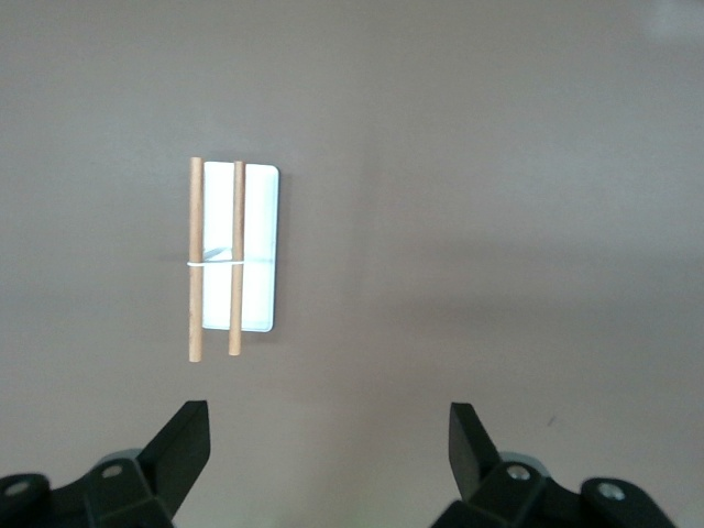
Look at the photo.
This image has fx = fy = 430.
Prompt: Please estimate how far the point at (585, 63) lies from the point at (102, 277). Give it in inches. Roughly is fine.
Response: 30

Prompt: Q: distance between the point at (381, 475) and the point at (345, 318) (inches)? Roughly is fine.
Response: 11

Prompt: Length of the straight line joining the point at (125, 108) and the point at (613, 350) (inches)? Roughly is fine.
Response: 31

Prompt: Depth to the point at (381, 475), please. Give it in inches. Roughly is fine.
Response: 27

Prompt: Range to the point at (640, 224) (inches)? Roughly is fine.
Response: 25

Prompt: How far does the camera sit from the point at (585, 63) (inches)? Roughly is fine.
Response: 23

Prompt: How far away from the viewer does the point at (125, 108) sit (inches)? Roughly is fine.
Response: 23

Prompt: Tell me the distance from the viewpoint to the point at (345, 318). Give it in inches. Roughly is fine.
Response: 25

